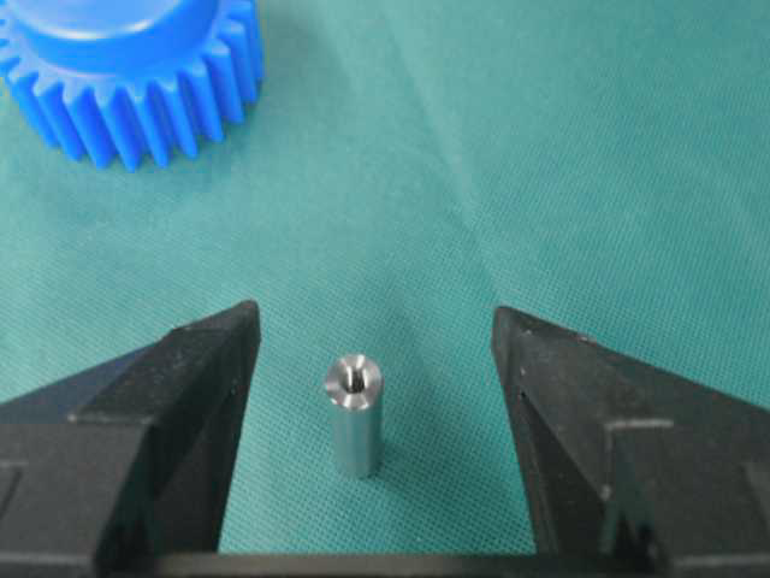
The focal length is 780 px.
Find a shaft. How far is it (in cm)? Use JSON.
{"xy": [354, 413], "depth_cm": 16.1}
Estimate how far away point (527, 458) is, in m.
0.140
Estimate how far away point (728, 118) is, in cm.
25.4
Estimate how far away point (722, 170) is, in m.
0.244
